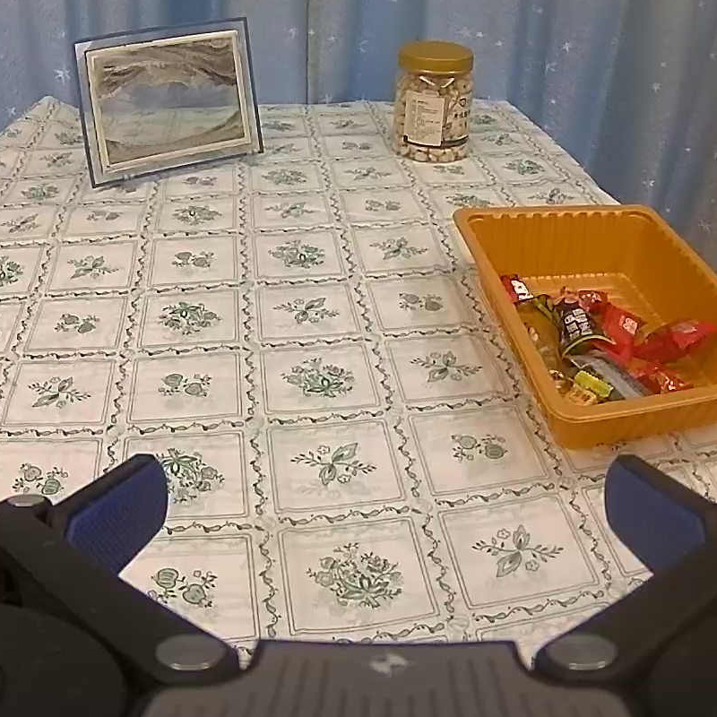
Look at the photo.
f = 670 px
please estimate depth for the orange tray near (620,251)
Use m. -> 0.649
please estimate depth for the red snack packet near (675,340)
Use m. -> 0.501
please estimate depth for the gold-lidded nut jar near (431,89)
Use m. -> 0.803
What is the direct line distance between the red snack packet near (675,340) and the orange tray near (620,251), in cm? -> 16.9
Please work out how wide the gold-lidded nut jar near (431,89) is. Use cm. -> 9.6
